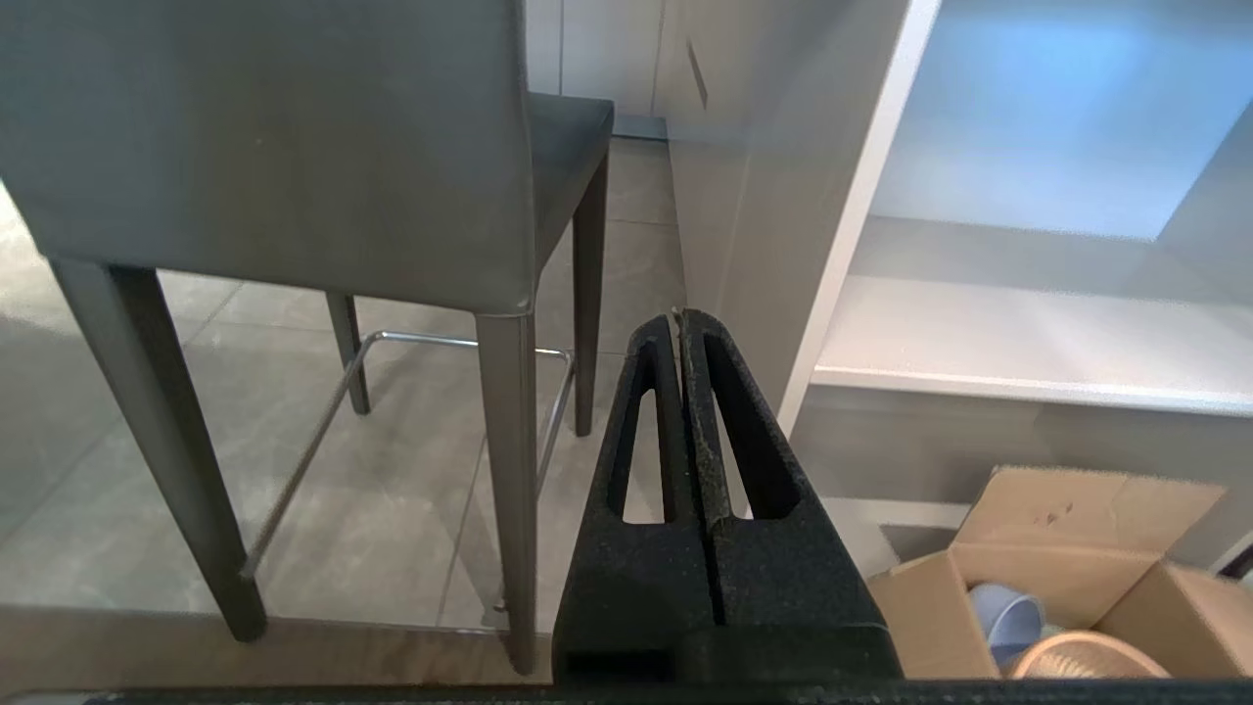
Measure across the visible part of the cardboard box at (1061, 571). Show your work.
True size ≈ 37.4 cm
Edges: (884, 573), (1201, 571)
Apparent size = √((1201 − 884)² + (573 − 571)²) = 317 px
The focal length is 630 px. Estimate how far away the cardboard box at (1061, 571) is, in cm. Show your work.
Distance from the camera = focal length × true size ÷ apparent size = 630 × 37.4 ÷ 317 = 74.3 cm
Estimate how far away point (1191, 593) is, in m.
0.714
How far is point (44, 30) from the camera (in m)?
0.383
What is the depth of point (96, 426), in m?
1.075
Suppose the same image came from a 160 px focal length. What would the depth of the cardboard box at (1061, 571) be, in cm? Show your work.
Distance from the camera = focal length × true size ÷ apparent size = 160 × 37.4 ÷ 317 = 18.9 cm
